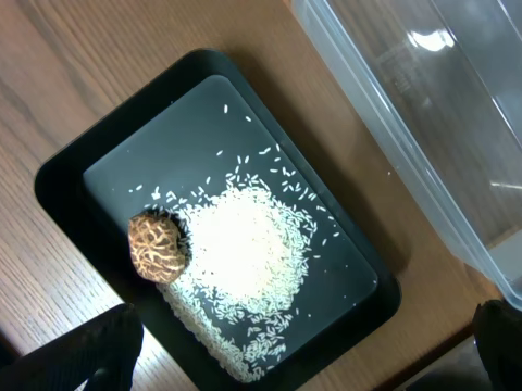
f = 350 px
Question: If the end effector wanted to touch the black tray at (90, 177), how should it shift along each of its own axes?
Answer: 19.5 cm to the left, 5.0 cm down, 21.7 cm forward.

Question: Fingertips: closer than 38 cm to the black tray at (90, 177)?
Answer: Yep.

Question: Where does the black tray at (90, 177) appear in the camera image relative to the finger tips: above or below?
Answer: Above.

